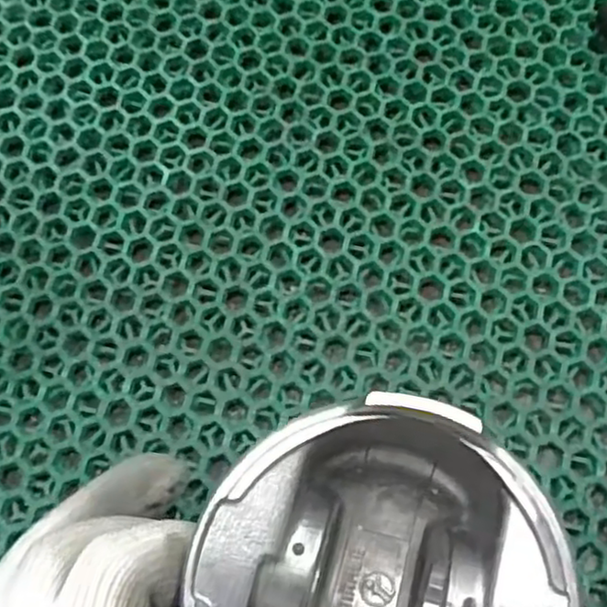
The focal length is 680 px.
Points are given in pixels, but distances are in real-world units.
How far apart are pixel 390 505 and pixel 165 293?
4.57 inches

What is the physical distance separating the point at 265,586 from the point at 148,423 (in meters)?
0.101

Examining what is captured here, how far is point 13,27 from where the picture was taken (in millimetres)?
309

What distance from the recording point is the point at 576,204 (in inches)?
10.54

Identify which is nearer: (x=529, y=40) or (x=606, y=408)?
(x=606, y=408)

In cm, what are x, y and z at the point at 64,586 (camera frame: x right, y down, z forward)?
(-5.7, 6.8, 16.0)

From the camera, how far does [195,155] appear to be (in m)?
0.284

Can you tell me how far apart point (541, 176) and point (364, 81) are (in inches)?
3.28

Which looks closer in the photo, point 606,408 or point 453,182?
point 606,408

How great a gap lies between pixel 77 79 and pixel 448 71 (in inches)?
6.14

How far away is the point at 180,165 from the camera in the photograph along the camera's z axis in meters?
0.282

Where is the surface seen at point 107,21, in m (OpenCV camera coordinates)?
(-0.084, -0.120, 0.308)

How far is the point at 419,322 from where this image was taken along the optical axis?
0.256m

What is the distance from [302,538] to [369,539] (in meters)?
0.056

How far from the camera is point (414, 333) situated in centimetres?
25.5

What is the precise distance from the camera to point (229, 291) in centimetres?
26.4

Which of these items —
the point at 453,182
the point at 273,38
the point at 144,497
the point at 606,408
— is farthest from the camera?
the point at 273,38

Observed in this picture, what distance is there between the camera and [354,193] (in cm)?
27.5

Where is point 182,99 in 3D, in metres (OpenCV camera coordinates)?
(-0.050, -0.084, 0.292)

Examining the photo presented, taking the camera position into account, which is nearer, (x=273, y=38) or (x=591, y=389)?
(x=591, y=389)

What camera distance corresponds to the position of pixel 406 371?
249 millimetres

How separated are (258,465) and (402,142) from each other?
16.3cm

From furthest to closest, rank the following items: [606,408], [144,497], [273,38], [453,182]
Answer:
[273,38] > [453,182] > [606,408] > [144,497]
